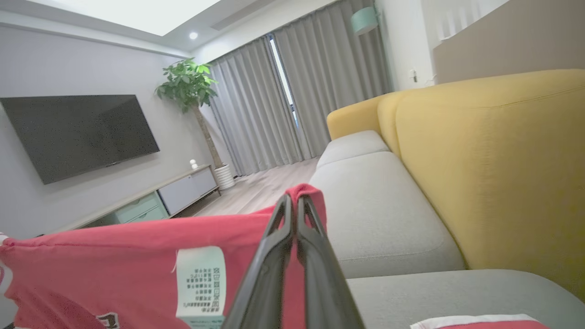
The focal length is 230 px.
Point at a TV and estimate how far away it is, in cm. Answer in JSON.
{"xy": [78, 133], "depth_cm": 200.0}
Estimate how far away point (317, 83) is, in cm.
342.6
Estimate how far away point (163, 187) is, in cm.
240.6
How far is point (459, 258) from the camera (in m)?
0.55
